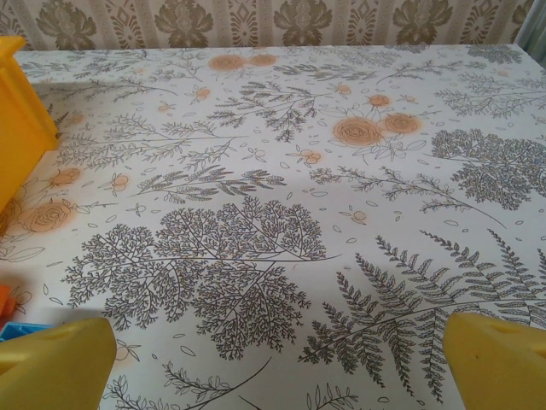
Cam-frame TCP up/down to face the orange-yellow bin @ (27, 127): Up.
sideways alignment to the orange-yellow bin: 184 millimetres to the left.
the orange-yellow bin along-axis distance ahead of gripper: 178 millimetres.
